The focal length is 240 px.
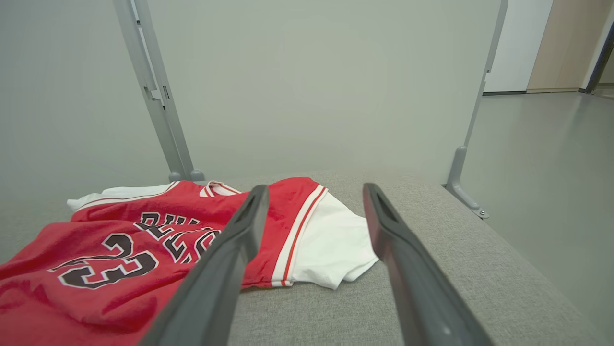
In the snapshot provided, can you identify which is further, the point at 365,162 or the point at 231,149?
the point at 365,162

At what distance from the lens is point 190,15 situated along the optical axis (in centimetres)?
59.0

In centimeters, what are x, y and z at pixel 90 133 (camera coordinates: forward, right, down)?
(68.0, -64.2, -11.3)

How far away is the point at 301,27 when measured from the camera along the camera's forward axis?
0.637 metres

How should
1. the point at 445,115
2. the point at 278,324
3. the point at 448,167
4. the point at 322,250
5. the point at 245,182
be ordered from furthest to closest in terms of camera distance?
the point at 448,167 → the point at 445,115 → the point at 245,182 → the point at 322,250 → the point at 278,324

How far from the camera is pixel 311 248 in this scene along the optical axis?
10.79 inches

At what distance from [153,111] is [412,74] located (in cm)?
79.5

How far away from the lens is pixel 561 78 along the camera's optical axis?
2.798 metres

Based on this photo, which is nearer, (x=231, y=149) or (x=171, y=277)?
(x=171, y=277)

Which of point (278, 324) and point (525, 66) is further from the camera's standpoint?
point (525, 66)

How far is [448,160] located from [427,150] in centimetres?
11.5

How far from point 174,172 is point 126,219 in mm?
502

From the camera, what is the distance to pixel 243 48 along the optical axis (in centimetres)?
64.0

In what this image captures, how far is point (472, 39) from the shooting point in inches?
28.41

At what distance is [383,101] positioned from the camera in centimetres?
76.6

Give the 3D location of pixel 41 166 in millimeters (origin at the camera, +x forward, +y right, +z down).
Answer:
(698, -829, -17)

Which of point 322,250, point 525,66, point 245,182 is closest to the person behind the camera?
point 322,250

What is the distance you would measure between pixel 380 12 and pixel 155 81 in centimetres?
65.6

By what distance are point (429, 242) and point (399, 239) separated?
251mm

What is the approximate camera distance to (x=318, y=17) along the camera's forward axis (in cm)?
63.3

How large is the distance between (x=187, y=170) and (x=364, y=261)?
2.297ft

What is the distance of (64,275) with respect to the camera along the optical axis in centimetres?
21.2

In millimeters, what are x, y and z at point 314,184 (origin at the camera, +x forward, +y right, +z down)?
(355, 12, 19)
